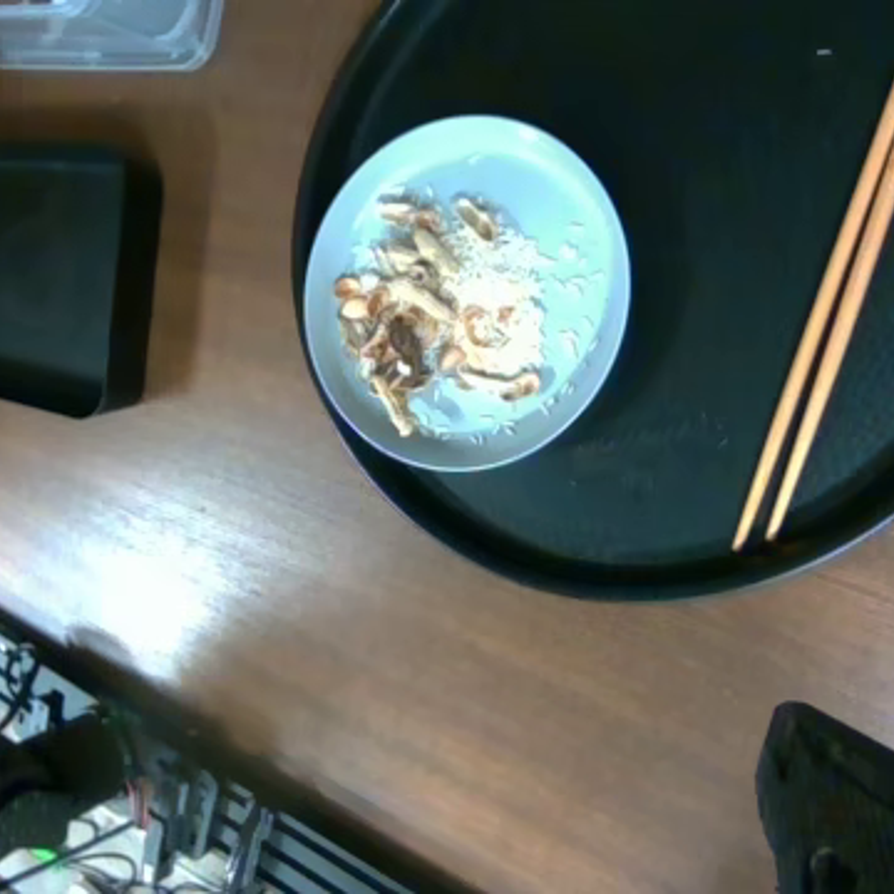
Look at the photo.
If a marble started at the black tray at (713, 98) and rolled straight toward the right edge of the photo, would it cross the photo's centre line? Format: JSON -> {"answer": "no"}
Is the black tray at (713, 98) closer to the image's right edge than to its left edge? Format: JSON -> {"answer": "yes"}
